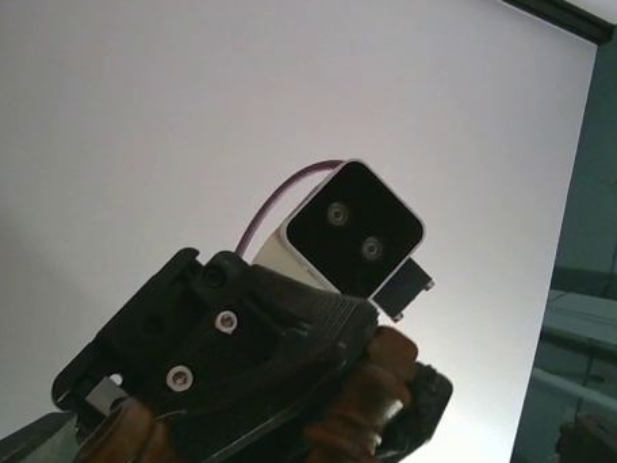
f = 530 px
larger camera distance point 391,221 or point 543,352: Point 543,352.
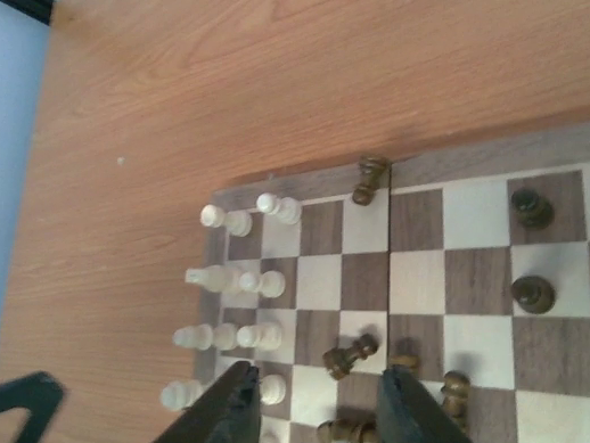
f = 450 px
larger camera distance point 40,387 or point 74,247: Point 74,247.
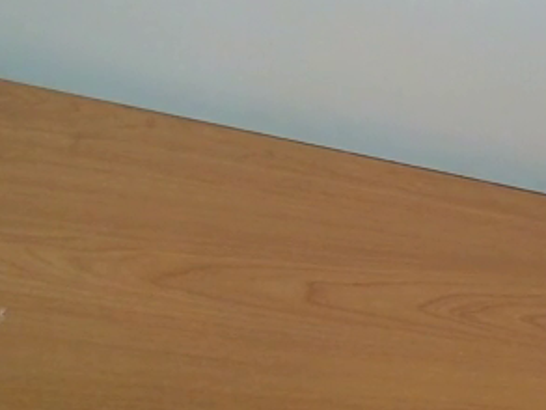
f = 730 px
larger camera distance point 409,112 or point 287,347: Point 409,112.
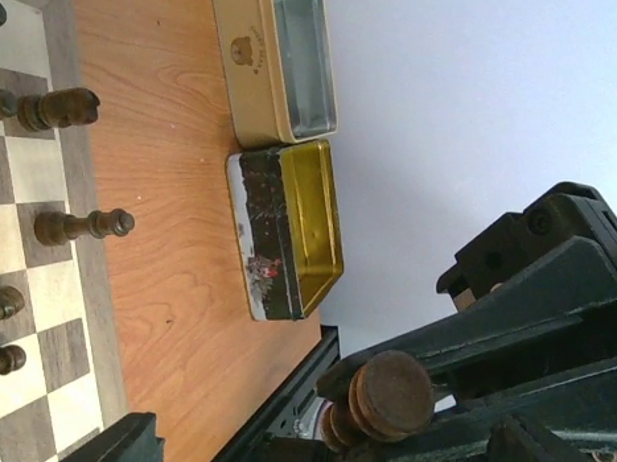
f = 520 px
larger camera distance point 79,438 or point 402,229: Point 402,229.
